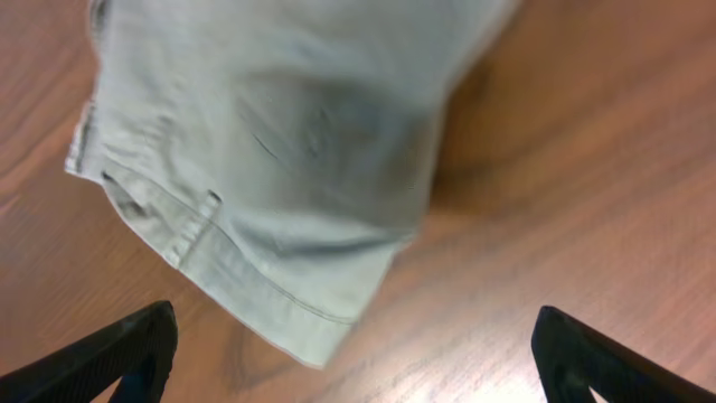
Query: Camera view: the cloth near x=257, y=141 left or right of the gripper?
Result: Left.
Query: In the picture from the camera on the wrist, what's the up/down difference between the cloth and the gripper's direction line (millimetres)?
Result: Up by 19 millimetres.
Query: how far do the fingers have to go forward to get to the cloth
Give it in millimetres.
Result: 118 millimetres.
